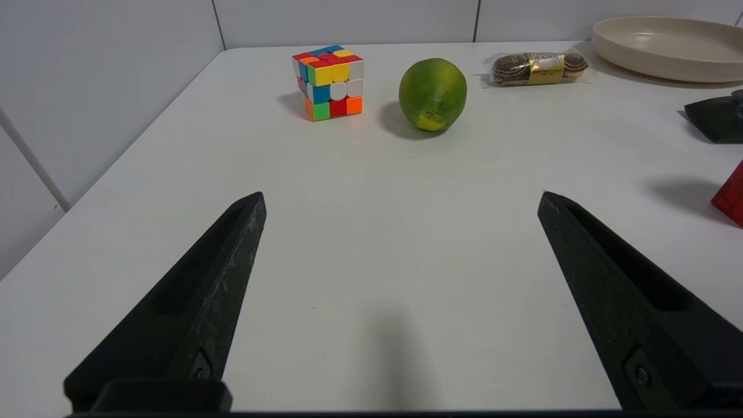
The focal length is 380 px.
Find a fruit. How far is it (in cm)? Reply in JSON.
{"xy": [432, 93], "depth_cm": 33.2}
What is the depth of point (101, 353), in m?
0.065
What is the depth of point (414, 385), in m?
0.185
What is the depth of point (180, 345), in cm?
6.7
